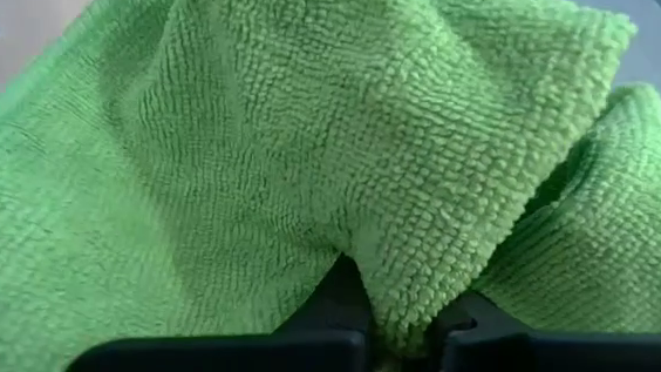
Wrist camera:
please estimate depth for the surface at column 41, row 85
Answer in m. Estimated at 0.107 m.
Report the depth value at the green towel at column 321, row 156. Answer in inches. 3.4 in, roughly.
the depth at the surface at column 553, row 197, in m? About 0.089 m.
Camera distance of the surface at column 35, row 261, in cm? Somewhere near 8.8 cm.
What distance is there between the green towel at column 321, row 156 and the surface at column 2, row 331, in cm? Around 7.4 cm.
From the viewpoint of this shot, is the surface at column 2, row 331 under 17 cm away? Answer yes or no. yes
